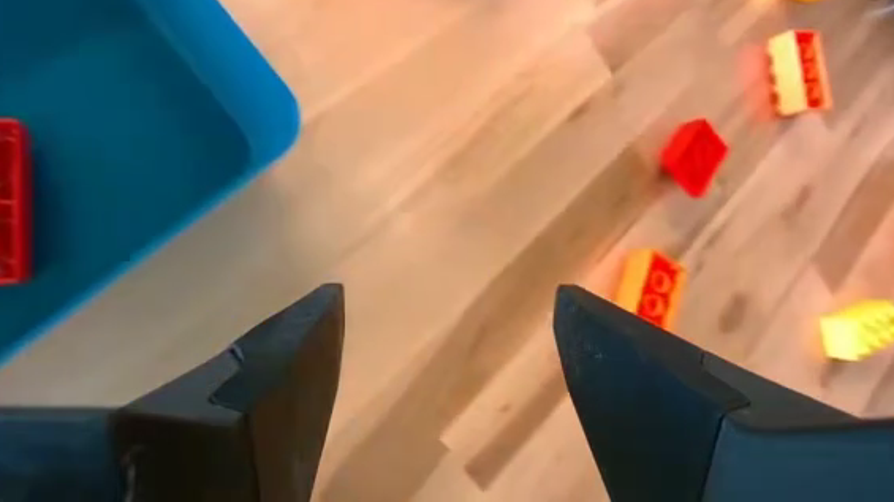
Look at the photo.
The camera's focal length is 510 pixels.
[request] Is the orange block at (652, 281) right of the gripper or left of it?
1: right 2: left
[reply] 1
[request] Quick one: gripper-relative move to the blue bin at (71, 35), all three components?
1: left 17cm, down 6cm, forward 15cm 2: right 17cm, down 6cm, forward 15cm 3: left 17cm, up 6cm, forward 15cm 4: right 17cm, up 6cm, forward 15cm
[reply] 3
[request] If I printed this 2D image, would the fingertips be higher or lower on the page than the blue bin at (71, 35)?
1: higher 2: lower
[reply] 2
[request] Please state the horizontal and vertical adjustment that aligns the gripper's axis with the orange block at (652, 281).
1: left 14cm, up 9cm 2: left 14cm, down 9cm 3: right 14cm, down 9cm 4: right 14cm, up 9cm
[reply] 3
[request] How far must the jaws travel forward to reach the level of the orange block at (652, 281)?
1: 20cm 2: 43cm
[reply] 1
